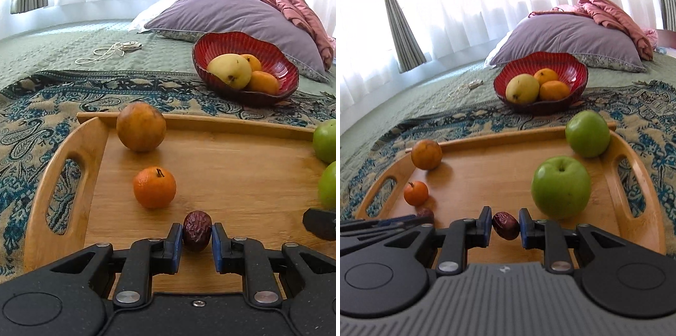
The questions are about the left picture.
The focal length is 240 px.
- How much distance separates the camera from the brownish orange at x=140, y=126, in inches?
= 8.4
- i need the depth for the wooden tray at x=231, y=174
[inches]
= 9.3
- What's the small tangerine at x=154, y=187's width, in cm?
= 3.4
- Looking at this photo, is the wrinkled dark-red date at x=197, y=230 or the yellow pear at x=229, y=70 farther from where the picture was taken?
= yellow pear
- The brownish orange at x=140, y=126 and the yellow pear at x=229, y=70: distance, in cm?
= 22.2
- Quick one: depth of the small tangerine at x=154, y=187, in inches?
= 7.0
